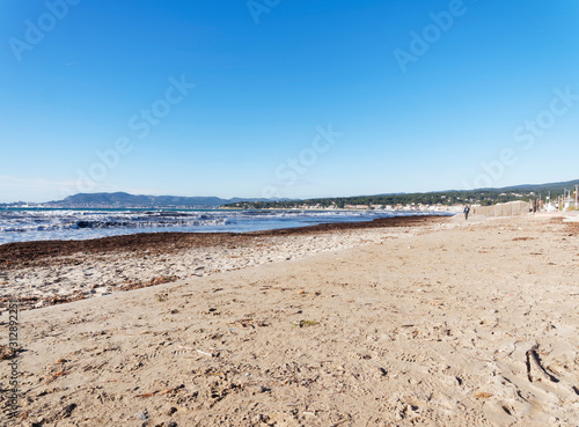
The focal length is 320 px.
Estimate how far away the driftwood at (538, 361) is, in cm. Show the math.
Opposite edges: (534, 344), (556, 382)
Actual size ≈ 36.4 cm
Size in pixels = sqrt((556 - 534)^2 + (382 - 344)^2) = 44 px
Distance = focal length * actual size / size in pixels = 320 * 36.4 / 44 = 264.7 cm
